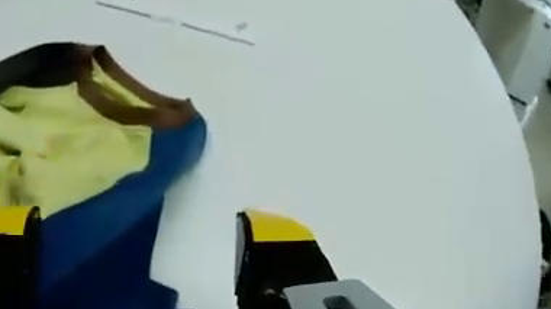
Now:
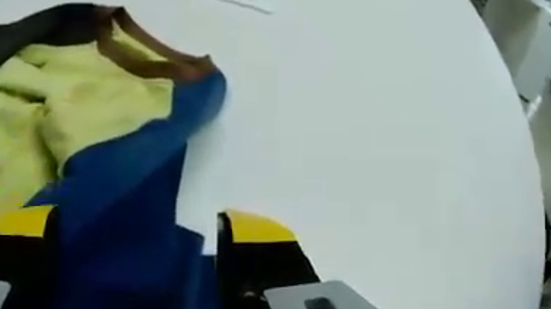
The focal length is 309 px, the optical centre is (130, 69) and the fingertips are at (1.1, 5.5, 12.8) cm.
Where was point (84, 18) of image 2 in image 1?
[64, 59]
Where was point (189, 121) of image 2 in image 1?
[167, 172]
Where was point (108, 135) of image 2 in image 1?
[81, 196]
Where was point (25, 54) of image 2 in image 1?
[5, 97]
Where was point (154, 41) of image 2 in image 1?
[134, 82]
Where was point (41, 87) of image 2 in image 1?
[17, 139]
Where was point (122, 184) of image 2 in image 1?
[98, 239]
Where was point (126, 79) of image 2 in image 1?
[105, 124]
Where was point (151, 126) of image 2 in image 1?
[127, 181]
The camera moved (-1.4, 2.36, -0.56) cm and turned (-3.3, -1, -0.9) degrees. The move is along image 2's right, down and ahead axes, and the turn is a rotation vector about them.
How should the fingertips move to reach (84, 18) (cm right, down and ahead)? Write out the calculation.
Match in image 1: (64, 59)
Lens distortion: small
With the camera's turn undone = (64, 59) rotated by (3.3, 1, 0.9) degrees = (70, 40)
Disparity in y = 40 - 18 = 22 px
Pixels from centre = 40 - 69 = -29 px
Depth = (focal length * move down - pixels from centre * move ahead) / disparity = (309 * 2.36 - (-29) * (-0.56)) / 22 = (729.24 - 16.24) / 22 = 713 / 22 = 32.4 cm
Right of the camera: about -4.9 cm
Down from the camera: about -5.5 cm
Offset = (right, down, depth) - fingertips = (-4.9, -5.5, 32.4) - (1.1, 5.5, 12.8) = (-6.0, -11.0, 19.6) cm
Between the fingers? no
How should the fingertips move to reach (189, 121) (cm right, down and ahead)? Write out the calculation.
Match in image 1: (167, 172)
Lens distortion: too large to triangulate
Estimated depth: about 21.3 cm
Right of the camera = (x - centre x) * depth / focal length = (189 - 130) * 21.3 / 309 = 4.1 cm
Down from the camera = (y - centre y) * depth / focal length = (121 - 69) * 21.3 / 309 = 3.6 cm
Offset = (right, down, depth) - fingertips = (4.1, 3.6, 21.3) - (1.1, 5.5, 12.8) = (3.0, -1.9, 8.5) cm
Between the fingers? no
